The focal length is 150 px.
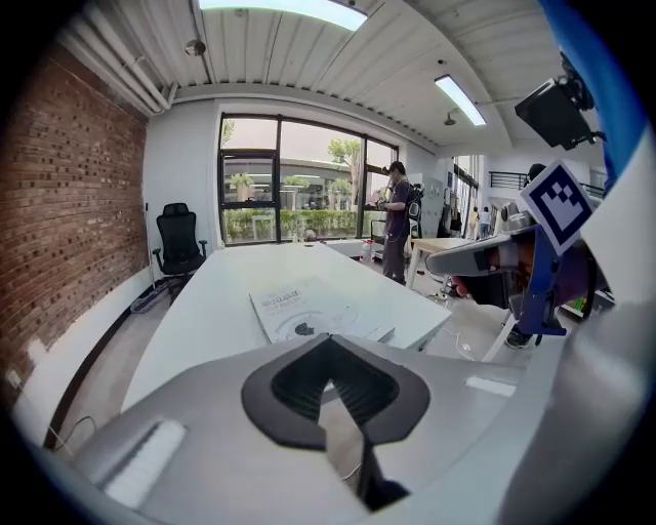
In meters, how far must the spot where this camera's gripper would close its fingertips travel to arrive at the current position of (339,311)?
0.186

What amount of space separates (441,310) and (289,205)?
2.646 m

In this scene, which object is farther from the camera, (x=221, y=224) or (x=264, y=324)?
(x=221, y=224)

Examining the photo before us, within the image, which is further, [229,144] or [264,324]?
[229,144]

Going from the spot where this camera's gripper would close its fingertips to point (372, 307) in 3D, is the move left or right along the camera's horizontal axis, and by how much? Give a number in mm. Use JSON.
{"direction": "right", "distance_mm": 90}

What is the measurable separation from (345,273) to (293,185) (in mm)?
2461

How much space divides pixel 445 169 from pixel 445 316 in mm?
5330

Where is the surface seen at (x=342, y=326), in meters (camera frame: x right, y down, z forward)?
(0.026, 0.112, 0.246)

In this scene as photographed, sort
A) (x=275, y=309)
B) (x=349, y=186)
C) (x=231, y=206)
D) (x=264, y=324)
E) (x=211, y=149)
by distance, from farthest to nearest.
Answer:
(x=349, y=186), (x=231, y=206), (x=211, y=149), (x=275, y=309), (x=264, y=324)

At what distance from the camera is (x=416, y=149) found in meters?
2.894

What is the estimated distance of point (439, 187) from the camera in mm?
2911

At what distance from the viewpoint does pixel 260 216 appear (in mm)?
2413

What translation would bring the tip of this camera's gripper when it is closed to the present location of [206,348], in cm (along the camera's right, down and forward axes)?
(-19.7, 8.5, 7.6)

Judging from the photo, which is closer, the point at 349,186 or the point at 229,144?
the point at 229,144

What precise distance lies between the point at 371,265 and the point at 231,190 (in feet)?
8.961

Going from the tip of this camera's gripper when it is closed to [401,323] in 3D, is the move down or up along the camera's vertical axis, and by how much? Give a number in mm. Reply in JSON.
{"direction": "down", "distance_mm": 69}

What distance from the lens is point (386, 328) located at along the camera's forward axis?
0.785ft

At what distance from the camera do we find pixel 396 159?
306.5 centimetres

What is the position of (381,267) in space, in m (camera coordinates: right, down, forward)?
(0.998, 0.137, 2.753)

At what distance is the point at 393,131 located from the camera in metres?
2.498

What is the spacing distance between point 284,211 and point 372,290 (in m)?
2.484

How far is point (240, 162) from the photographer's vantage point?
2011 millimetres

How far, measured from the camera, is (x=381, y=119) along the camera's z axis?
7.383 ft

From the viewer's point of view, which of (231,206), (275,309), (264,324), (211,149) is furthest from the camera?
(231,206)

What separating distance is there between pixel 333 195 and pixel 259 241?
160.9cm

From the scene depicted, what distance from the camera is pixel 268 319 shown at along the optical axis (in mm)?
257

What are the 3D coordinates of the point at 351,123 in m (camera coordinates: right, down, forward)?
(0.425, -2.472, 2.248)
